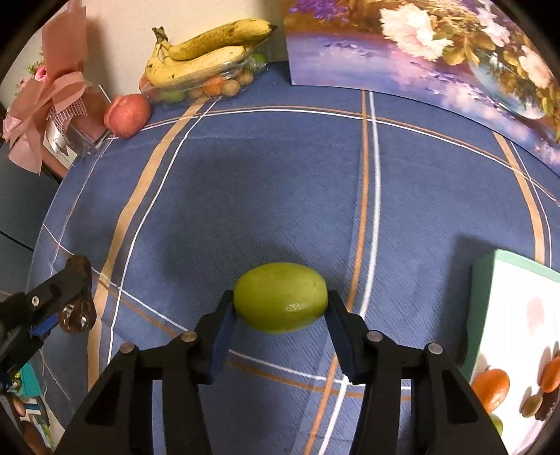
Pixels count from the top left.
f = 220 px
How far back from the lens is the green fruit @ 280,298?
~96 millimetres

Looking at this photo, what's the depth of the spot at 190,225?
~165 millimetres

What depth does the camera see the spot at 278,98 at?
~211 millimetres

